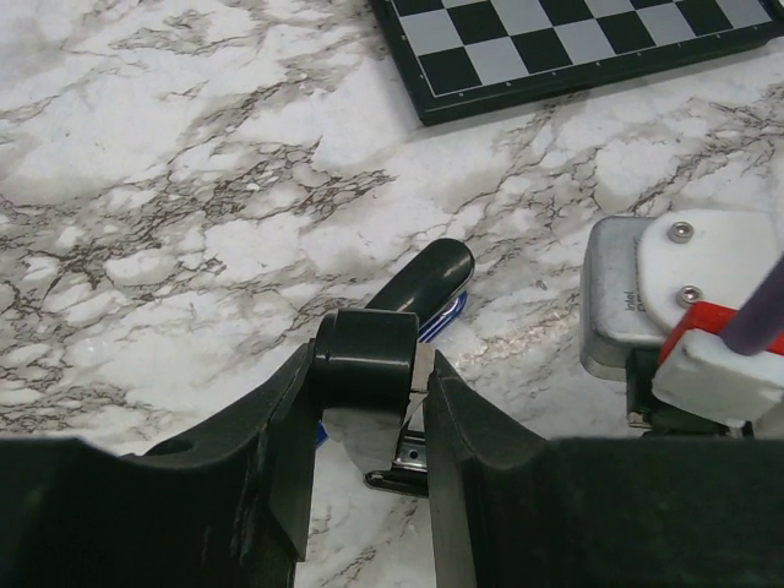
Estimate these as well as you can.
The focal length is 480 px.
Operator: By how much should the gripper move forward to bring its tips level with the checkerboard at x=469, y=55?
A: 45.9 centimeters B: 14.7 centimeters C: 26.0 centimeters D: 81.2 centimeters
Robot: C
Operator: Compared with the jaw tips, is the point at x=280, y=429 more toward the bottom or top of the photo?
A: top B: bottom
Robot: B
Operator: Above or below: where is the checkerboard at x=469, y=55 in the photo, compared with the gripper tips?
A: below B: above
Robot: B
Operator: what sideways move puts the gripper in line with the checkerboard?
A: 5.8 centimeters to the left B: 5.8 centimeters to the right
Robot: B
